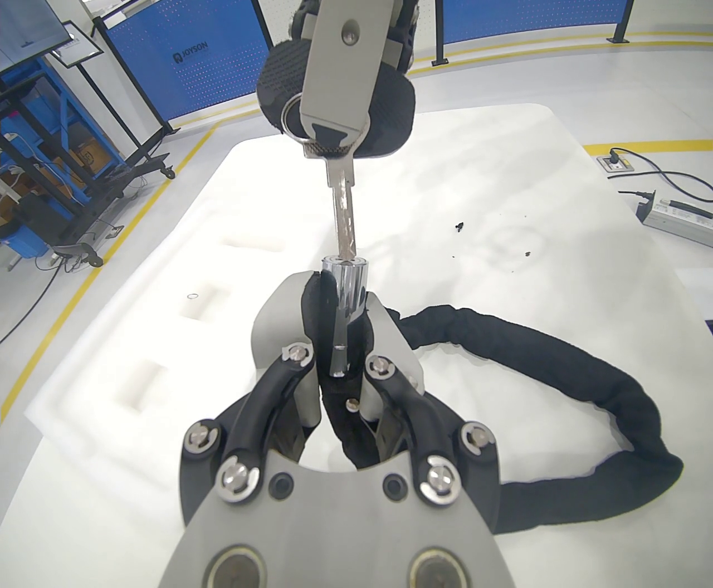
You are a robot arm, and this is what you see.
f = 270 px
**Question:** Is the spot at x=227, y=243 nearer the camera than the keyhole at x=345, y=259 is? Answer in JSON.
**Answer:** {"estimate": false}

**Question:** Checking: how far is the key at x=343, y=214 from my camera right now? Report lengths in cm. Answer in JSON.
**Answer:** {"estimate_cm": 10.1}

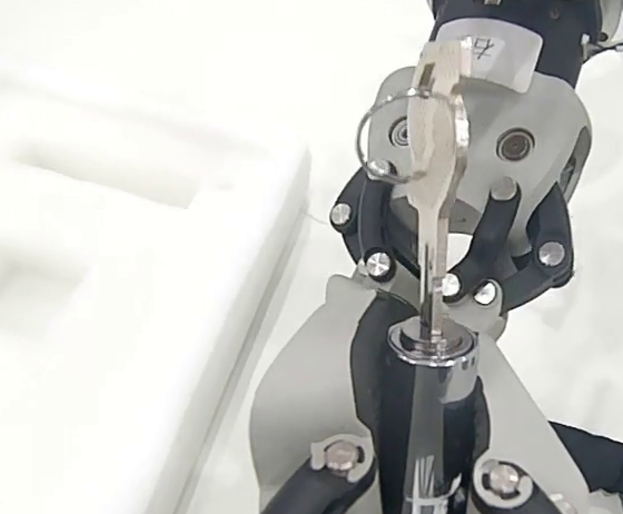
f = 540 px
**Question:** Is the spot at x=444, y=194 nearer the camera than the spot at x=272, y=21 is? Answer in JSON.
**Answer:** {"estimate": true}

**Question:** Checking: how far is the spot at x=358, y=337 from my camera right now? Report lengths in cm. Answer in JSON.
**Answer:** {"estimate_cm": 10.5}

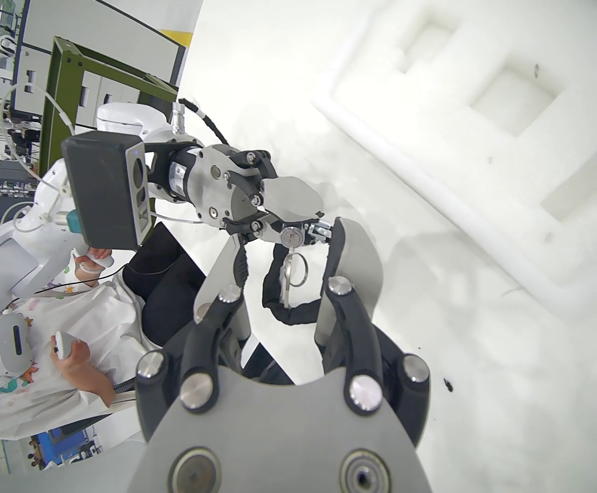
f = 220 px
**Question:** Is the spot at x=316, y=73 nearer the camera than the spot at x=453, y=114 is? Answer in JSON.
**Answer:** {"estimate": false}

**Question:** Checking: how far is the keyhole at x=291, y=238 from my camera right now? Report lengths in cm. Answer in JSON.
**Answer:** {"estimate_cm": 17.3}

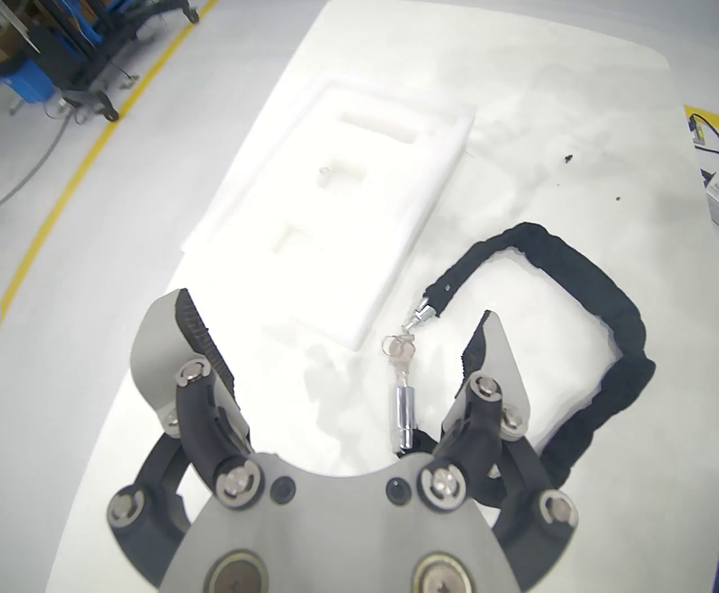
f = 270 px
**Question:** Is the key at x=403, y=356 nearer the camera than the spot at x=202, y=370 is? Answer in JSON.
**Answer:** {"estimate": false}

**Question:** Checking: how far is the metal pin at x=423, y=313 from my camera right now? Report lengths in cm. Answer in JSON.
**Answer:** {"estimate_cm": 25.9}

